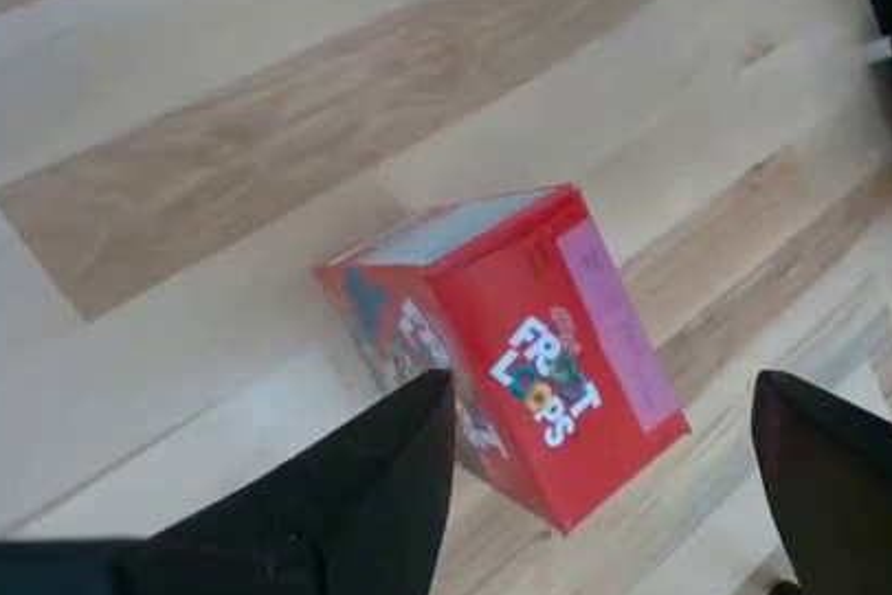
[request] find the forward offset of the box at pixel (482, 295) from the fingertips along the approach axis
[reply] 0.050 metres
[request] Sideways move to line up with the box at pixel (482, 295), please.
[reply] left: 0.023 metres
